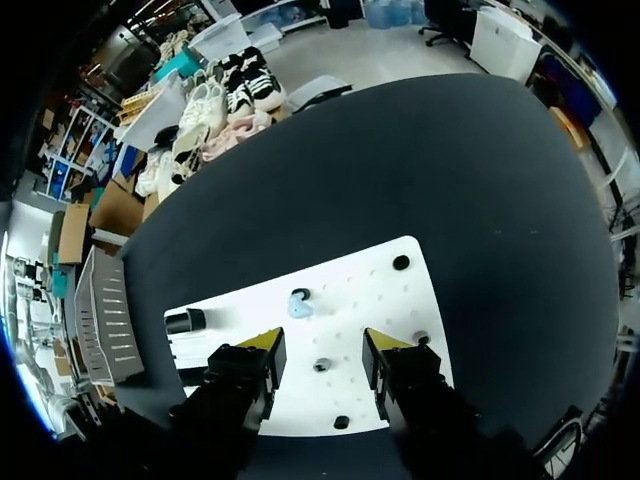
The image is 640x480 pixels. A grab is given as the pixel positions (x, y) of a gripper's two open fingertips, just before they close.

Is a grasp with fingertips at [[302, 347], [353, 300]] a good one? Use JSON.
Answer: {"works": false, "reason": "slips"}

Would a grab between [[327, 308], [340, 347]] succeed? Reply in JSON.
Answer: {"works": false, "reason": "finger_hits_object"}

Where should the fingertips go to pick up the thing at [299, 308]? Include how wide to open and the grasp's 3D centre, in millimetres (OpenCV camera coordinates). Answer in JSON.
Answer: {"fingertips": [[293, 320], [323, 290]], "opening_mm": 35, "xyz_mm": [-13, 42, 158]}

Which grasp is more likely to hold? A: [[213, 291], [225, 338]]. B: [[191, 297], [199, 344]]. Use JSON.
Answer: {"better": "B", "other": "misses"}

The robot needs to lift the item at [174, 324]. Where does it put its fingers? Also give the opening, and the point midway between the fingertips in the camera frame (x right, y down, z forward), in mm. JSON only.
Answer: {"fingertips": [[187, 302], [195, 340]], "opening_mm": 43, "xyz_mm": [-144, 77, 186]}

